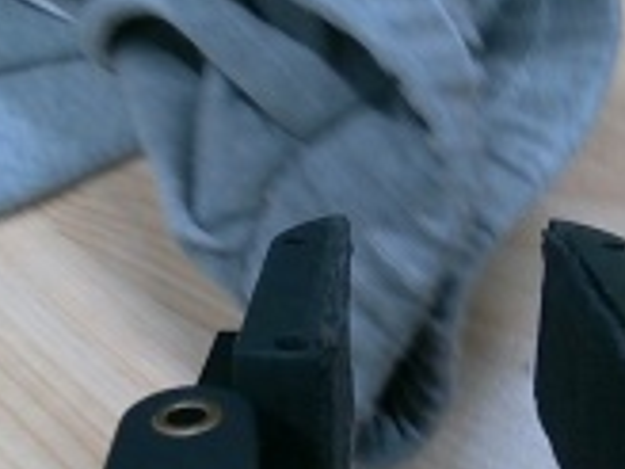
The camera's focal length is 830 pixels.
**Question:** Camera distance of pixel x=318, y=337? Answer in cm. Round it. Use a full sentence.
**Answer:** By my estimate, pixel x=318, y=337 is 8 cm from the camera.

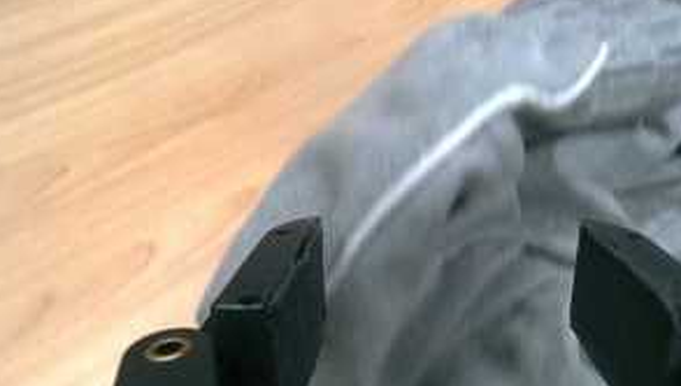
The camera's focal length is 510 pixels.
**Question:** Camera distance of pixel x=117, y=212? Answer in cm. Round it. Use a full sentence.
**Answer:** By my estimate, pixel x=117, y=212 is 24 cm from the camera.

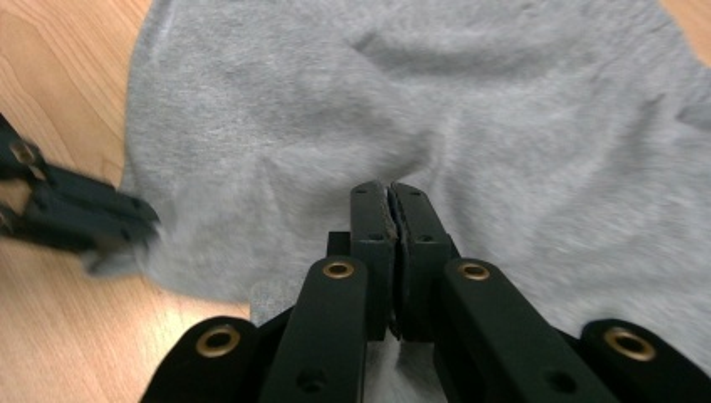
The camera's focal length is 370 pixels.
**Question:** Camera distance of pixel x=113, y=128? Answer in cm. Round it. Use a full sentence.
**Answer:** By my estimate, pixel x=113, y=128 is 18 cm from the camera.

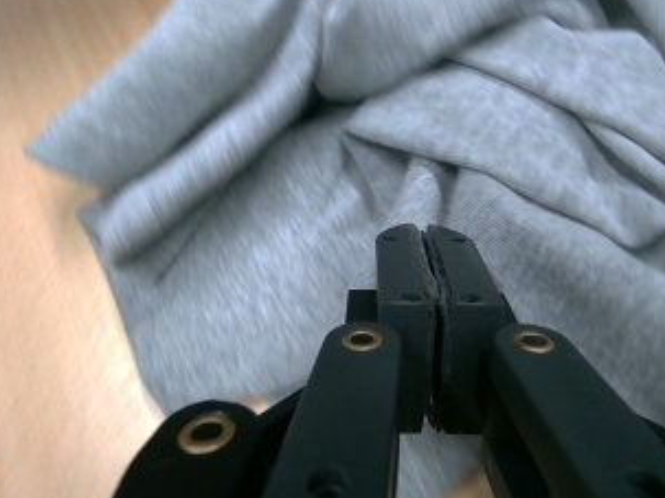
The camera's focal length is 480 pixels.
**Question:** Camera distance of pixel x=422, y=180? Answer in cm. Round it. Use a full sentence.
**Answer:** By my estimate, pixel x=422, y=180 is 15 cm from the camera.

